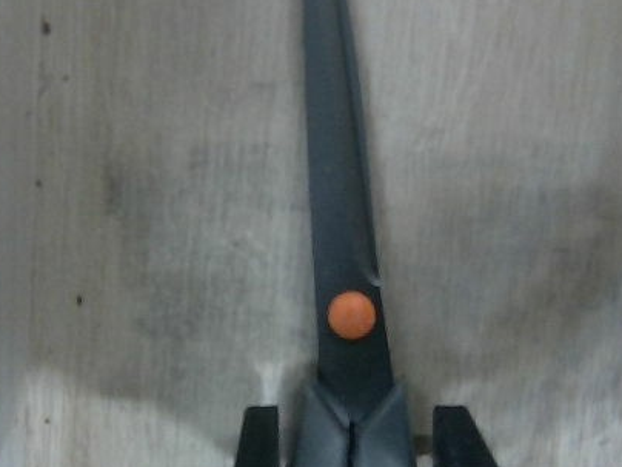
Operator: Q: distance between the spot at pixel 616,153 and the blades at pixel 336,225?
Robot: 2.4 inches
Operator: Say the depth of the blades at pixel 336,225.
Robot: 5.6 inches
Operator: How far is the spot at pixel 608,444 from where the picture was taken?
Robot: 6.3 inches
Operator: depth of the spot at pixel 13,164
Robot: 5.2 inches
